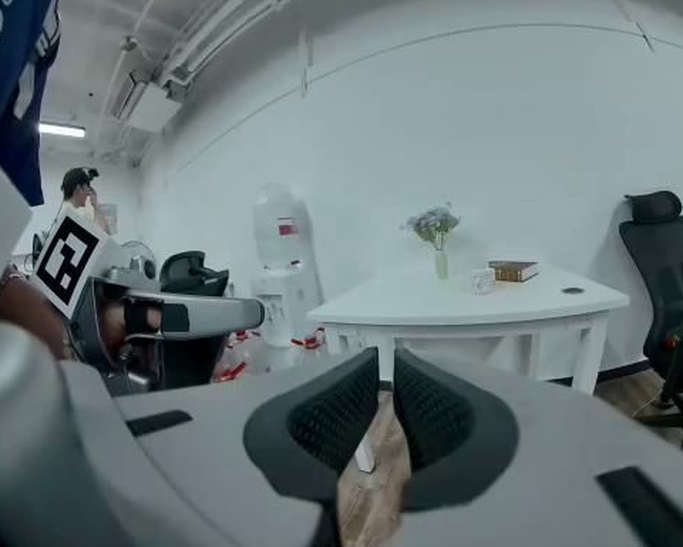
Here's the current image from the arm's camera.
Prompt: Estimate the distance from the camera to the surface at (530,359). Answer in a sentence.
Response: In camera coordinates, the surface at (530,359) has a depth of 84.0 cm.

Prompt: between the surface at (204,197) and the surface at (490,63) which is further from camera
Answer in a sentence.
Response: Between the surface at (204,197) and the surface at (490,63), the greater distance from the camera belongs to the surface at (204,197).

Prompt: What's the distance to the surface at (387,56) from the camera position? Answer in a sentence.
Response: The estimated depth of the surface at (387,56) from the camera is 95.0 cm.

